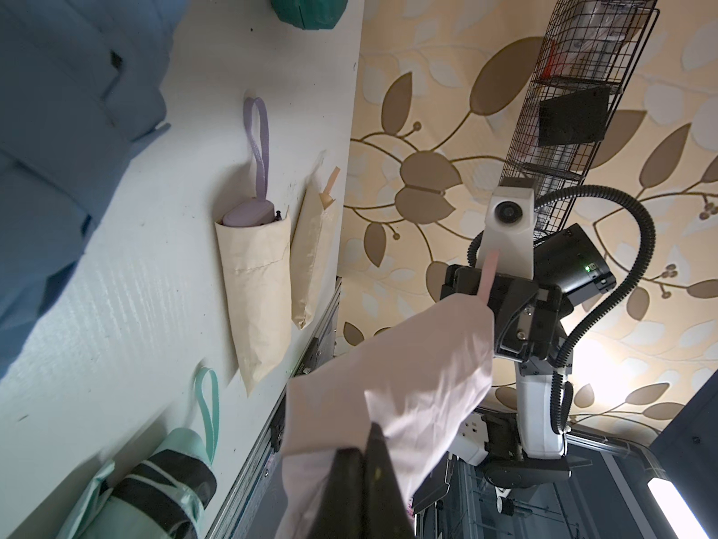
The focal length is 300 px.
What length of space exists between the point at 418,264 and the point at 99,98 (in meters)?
0.699

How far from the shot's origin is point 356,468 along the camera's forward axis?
0.074 m

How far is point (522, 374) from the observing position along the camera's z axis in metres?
0.386

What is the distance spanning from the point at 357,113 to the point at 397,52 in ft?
0.418

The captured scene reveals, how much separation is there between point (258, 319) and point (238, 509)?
0.285m

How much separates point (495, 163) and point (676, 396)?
2.395 feet

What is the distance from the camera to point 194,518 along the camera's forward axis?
0.185m

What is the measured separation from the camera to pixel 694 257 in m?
0.613

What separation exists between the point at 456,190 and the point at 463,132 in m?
0.110

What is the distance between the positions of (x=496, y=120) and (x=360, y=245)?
15.27 inches

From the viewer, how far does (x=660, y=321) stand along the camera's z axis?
2.228 ft

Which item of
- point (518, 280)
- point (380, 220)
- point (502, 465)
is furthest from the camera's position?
point (380, 220)

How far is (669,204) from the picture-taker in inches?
23.02

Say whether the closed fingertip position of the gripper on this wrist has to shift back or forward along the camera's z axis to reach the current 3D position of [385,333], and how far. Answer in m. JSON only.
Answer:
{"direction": "forward", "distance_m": 0.030}

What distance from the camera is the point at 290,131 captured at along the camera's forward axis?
1.055 feet

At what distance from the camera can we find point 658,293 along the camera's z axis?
65.5 cm

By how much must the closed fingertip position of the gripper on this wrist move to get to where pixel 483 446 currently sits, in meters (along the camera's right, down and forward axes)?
(0.200, 0.217, 0.388)

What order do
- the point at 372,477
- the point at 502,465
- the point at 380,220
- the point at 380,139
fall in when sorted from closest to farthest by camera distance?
the point at 372,477 → the point at 502,465 → the point at 380,139 → the point at 380,220

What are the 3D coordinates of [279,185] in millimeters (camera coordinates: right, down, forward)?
(-85, -85, 324)

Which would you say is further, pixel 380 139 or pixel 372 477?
pixel 380 139

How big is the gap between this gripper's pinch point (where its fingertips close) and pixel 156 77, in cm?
14.2

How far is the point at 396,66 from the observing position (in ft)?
1.930

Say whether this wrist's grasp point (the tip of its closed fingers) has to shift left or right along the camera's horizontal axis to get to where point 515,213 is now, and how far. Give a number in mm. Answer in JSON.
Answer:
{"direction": "right", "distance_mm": 142}

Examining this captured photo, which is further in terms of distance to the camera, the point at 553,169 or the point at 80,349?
the point at 553,169

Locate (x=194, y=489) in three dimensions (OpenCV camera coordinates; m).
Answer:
(-0.105, 0.131, 0.193)

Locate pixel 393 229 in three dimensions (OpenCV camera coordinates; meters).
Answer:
(0.083, -0.090, 0.727)
